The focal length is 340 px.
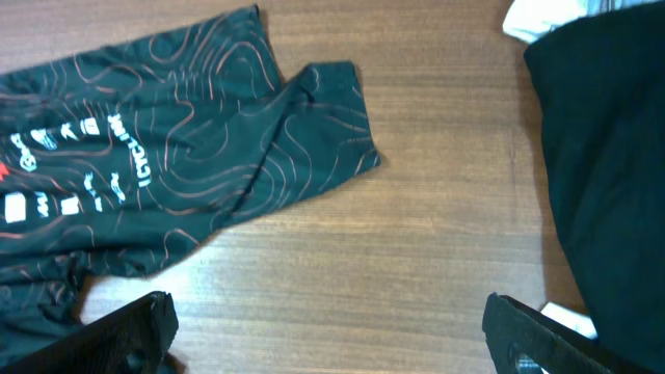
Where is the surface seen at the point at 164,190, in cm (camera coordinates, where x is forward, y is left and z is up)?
(33.8, 16.6, -0.5)

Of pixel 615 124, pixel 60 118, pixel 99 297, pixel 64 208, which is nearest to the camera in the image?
pixel 615 124

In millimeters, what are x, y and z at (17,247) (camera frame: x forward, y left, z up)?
(334, 312, -62)

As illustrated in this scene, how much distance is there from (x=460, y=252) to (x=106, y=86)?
0.41m

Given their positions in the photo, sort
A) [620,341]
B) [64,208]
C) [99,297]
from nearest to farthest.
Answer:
[620,341], [99,297], [64,208]

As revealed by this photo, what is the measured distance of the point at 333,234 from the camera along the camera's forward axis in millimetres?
316

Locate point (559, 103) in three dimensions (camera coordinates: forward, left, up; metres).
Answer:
(0.312, -0.215, 0.077)

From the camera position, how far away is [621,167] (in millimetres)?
283

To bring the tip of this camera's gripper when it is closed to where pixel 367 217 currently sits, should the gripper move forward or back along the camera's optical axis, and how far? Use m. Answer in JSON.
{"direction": "forward", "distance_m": 0.223}

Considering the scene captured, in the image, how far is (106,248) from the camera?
0.33 m

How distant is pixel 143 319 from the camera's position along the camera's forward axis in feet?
0.27

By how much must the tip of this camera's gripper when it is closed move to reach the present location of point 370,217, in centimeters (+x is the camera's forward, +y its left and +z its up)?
(22.3, -3.9, 0.5)

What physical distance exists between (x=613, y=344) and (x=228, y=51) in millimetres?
436

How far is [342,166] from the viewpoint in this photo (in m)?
0.33

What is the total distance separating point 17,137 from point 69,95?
0.07m

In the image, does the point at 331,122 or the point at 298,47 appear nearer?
the point at 331,122

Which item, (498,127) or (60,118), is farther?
(60,118)

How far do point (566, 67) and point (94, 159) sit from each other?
0.48 m

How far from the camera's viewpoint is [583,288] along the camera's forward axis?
0.27 meters

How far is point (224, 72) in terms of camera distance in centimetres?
36.6

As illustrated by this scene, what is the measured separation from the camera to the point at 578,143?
0.983ft

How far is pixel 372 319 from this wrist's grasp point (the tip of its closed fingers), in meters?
0.22

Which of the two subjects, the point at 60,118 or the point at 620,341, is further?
the point at 60,118

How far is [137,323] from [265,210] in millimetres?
247

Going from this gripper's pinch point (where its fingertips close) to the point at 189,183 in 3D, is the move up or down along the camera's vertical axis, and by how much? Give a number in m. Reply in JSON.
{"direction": "up", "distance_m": 0.037}

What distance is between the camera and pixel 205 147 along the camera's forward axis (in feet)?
1.14

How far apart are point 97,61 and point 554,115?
48.7cm
